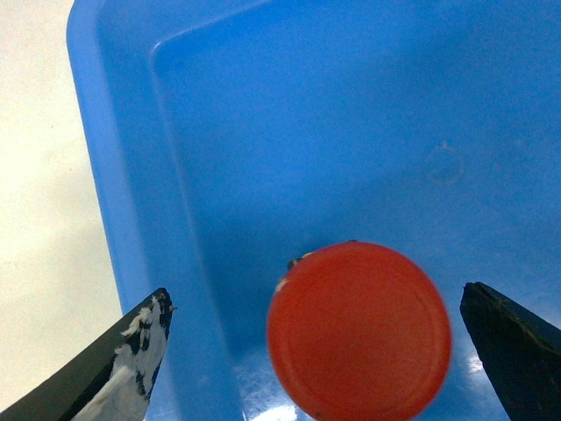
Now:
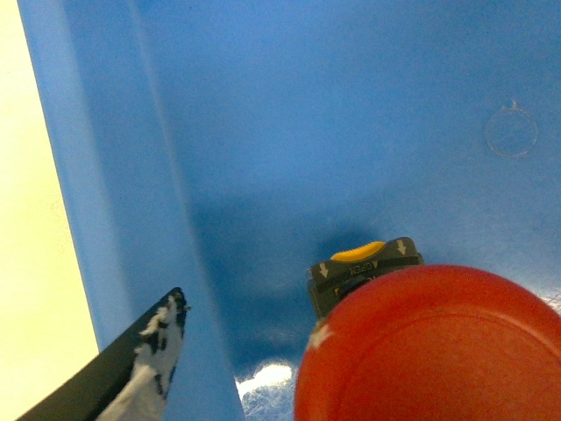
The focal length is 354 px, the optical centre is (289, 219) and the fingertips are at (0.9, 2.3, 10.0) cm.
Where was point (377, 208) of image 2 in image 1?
[344, 225]
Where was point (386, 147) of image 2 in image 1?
[350, 178]
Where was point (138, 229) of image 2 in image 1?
[158, 246]
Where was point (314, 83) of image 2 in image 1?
[294, 132]
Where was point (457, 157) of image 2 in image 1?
[404, 185]
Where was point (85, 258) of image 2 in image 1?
[120, 265]
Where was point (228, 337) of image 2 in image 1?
[228, 334]
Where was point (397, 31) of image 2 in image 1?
[359, 93]
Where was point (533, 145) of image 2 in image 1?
[461, 174]
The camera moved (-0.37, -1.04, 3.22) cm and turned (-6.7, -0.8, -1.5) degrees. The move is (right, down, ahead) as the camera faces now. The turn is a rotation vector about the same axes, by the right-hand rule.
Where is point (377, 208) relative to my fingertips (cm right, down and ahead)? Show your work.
Match in image 1: (344, 225)
Lens distortion: small
Without the rotation = (344, 225) rotated by (6.7, 0.8, 1.5) degrees = (350, 185)
Shift in x = 350 - 377 = -27 px
Pixels from centre = 350 - 289 = 61 px
Depth = (focal length * move right - pixels from centre * move ahead) / shift = (354 * (-0.37) - 61 * 3.22) / (-27) = (-130.98 - 196.42) / (-27) = -327.4 / (-27) = 12.1 cm
Right of the camera = (x - centre x) * depth / focal length = (377 - 289) * 12.1 / 354 = 3.0 cm
Down from the camera = (y - centre y) * depth / focal length = (208 - 219) * 12.1 / 354 = -0.4 cm
From the fingertips = (right, down, depth) - fingertips = (3.0, -0.4, 12.1) - (0.9, 2.3, 10.0) = (2.1, -2.7, 2.1) cm
Between the fingers? no
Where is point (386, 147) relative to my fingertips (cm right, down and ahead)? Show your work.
Match in image 1: (350, 178)
Lens distortion: small
Without the rotation = (350, 178) rotated by (6.7, 0.8, 1.5) degrees = (358, 137)
Shift in x = 358 - 386 = -28 px
Pixels from centre = 358 - 289 = 69 px
Depth = (focal length * move right - pixels from centre * move ahead) / shift = (354 * (-0.37) - 69 * 3.22) / (-28) = (-130.98 - 222.18) / (-28) = -353.16 / (-28) = 12.6 cm
Right of the camera = (x - centre x) * depth / focal length = (386 - 289) * 12.6 / 354 = 3.5 cm
Down from the camera = (y - centre y) * depth / focal length = (147 - 219) * 12.6 / 354 = -2.6 cm
From the fingertips = (right, down, depth) - fingertips = (3.5, -2.6, 12.6) - (0.9, 2.3, 10.0) = (2.6, -4.9, 2.6) cm
Between the fingers? no
